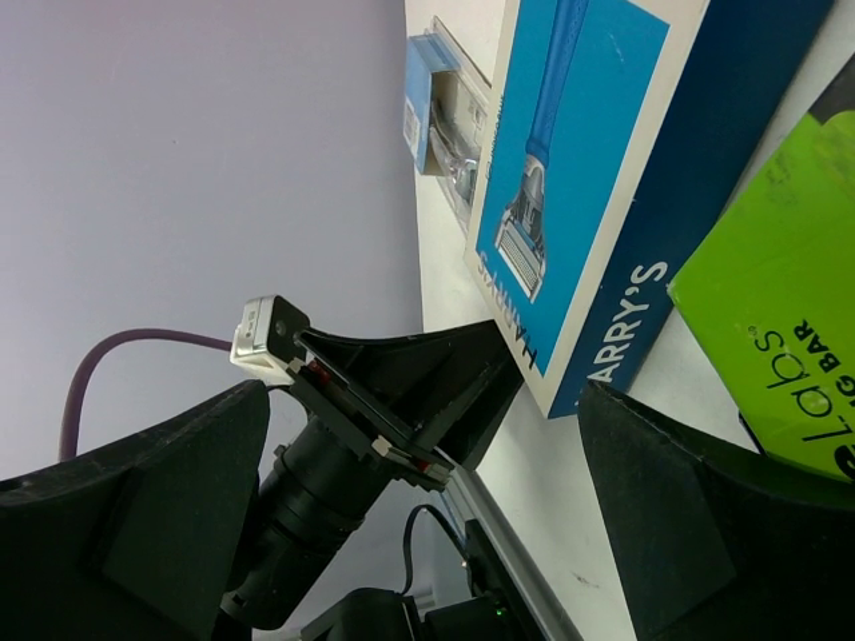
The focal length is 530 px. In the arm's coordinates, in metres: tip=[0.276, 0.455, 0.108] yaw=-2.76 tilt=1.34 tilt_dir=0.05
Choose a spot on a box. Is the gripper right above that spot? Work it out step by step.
Box: at (633, 106)
Going straight down, the gripper lands at: (626, 352)
Offset right in the picture ~ -0.020 m
Offset up in the picture ~ 0.069 m
Picture right, in the arm's axes = (cos(yaw), sin(yaw)) = (cos(-2.76), sin(-2.76)) = (-0.928, -0.372)
Picture up, in the arm's axes = (-sin(yaw), cos(yaw)) = (0.372, -0.928)
Move = offset right * picture right + offset up * picture up = -0.020 * (-0.928, -0.372) + 0.069 * (0.372, -0.928) = (0.044, -0.057) m
New position = tip + move = (0.276, 0.455) + (0.044, -0.057) = (0.320, 0.398) m
Length of the move = sqrt(0.044**2 + (-0.057)**2) = 0.072 m
Lined up (within 0.02 m)? 0.072 >= 0.02, so no
